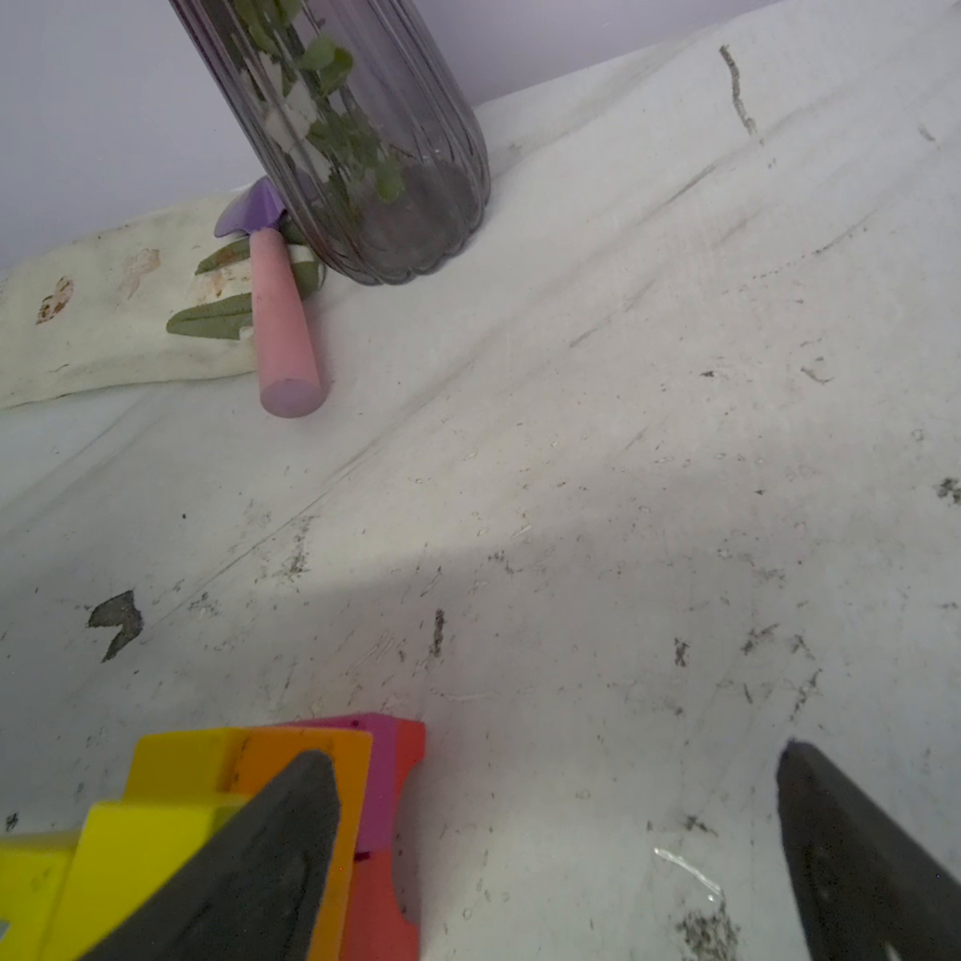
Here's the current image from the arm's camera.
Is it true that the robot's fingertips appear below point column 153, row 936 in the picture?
No
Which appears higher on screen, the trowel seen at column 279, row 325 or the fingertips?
The trowel seen at column 279, row 325
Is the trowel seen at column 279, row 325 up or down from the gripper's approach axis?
Up
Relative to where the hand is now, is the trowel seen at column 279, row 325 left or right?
Left
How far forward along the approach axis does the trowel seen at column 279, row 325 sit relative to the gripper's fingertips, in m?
Approximately 0.193 m
